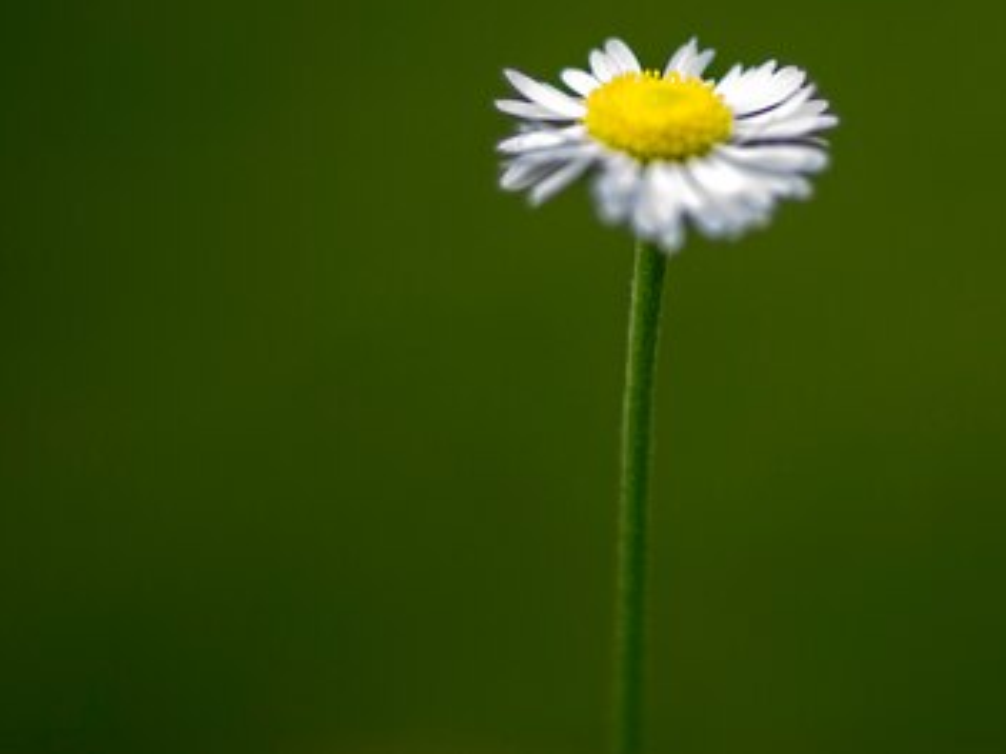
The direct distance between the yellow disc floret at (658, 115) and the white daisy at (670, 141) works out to 2 millimetres.
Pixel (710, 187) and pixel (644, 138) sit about 6 millimetres from each other.
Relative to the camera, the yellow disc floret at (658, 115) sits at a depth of 161 millimetres.
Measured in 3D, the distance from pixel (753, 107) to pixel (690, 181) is 12 millimetres.
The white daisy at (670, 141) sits 160 millimetres from the camera.
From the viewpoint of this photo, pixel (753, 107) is 168 millimetres away.
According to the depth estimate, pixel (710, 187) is 156 millimetres from the camera.
